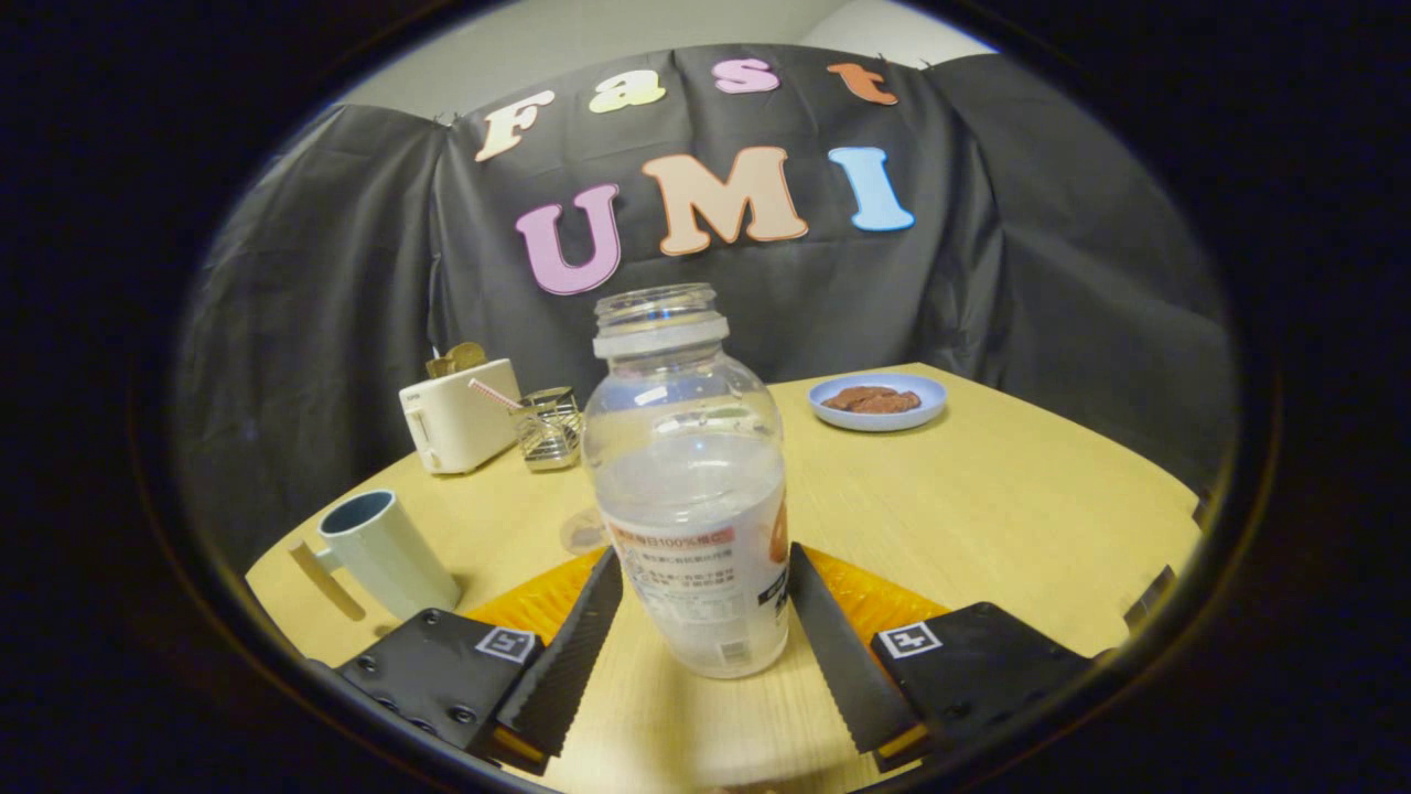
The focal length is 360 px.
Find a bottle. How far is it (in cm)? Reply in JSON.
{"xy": [684, 428], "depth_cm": 9.3}
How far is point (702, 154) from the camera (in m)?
0.658
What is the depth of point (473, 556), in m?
0.246
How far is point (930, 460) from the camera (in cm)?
30.4
